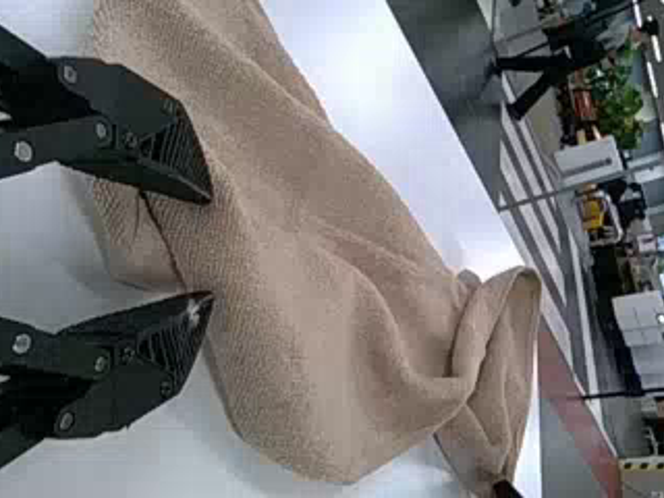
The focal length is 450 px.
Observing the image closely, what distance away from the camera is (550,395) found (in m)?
3.842

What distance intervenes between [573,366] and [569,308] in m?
1.009

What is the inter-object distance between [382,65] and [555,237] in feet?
20.962

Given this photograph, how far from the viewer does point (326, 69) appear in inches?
16.22

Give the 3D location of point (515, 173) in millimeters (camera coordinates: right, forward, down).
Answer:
(2116, 5011, -873)

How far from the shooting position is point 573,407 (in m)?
4.458

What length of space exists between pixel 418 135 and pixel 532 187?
18.727ft

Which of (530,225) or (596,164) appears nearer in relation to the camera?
(530,225)

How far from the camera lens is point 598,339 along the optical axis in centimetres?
694.2

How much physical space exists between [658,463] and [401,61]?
692.5 centimetres

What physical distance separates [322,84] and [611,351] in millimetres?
9087

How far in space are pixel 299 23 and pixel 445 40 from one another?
4203mm

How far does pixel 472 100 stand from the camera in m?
4.291

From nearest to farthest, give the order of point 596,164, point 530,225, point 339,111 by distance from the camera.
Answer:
point 339,111, point 530,225, point 596,164

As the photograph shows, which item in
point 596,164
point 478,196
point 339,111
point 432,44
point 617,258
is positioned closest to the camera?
point 339,111

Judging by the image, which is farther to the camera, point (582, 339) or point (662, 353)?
point (662, 353)

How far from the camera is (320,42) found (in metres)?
0.415

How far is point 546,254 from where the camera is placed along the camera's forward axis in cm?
534.0

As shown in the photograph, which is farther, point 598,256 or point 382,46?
point 598,256

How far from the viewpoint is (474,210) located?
629 mm

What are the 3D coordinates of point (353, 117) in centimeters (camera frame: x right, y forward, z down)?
(2.2, 42.9, -12.6)

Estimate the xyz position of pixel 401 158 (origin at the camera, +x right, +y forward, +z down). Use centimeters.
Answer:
(7.7, 48.7, -9.9)

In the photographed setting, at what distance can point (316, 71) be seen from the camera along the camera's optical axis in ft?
1.302
